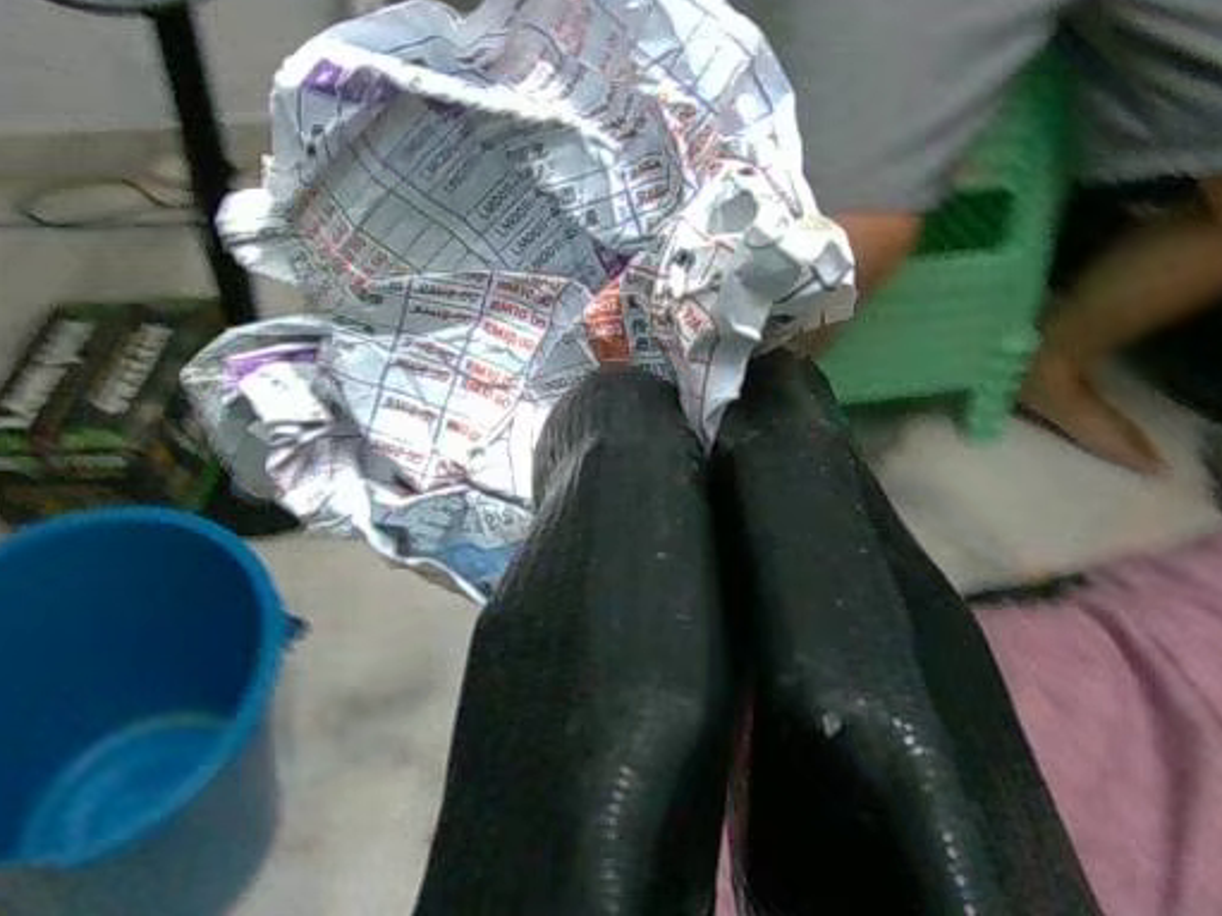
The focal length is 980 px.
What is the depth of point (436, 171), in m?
0.119
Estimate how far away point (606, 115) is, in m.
0.115
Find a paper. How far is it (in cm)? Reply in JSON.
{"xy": [536, 187], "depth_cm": 12.0}
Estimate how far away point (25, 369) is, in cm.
100.1
